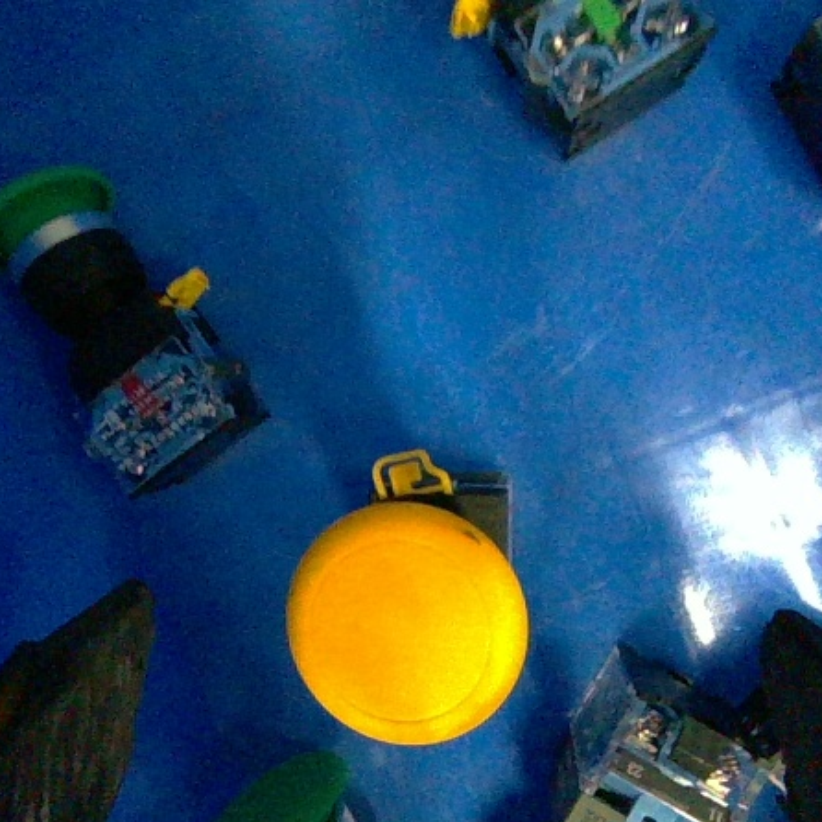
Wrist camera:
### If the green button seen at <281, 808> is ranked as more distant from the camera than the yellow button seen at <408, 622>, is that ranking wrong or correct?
correct

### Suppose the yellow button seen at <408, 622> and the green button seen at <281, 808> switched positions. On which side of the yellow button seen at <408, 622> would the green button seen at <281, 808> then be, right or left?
right

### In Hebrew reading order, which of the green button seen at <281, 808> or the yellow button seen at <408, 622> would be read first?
the yellow button

